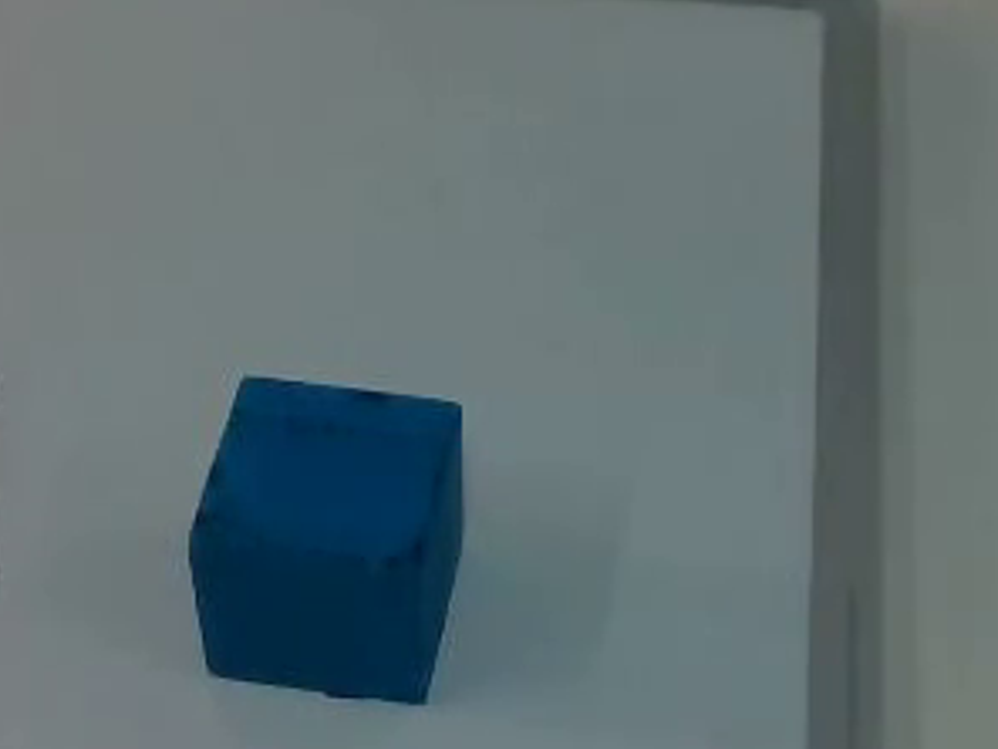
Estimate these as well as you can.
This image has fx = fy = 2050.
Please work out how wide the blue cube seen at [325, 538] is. 2.3 in
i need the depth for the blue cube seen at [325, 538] 16.4 in
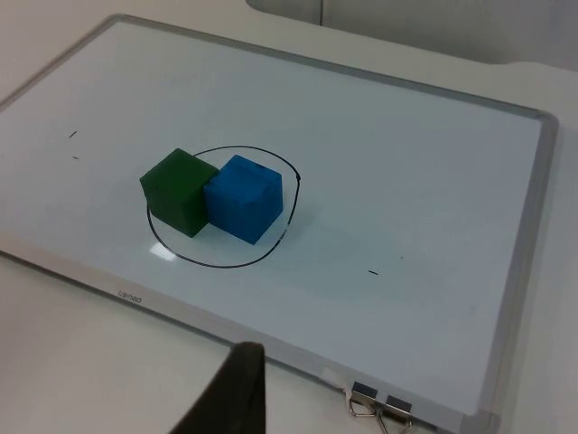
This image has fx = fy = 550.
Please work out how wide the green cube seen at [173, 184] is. 2.2 in
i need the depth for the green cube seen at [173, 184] 18.5 in
